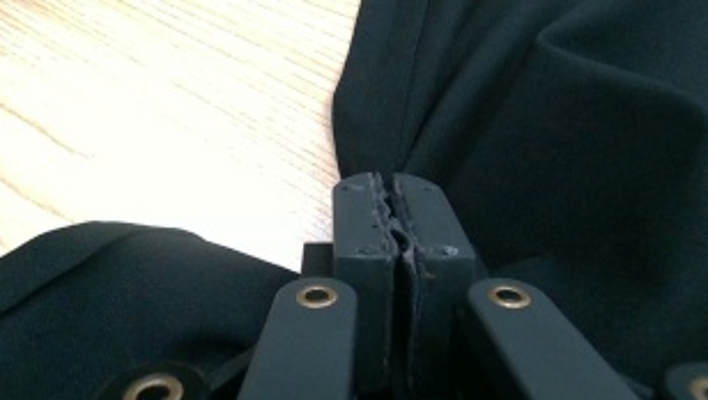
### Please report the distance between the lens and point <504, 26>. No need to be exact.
14cm

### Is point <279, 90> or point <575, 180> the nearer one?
point <575, 180>

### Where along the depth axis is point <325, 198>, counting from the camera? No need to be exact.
12cm

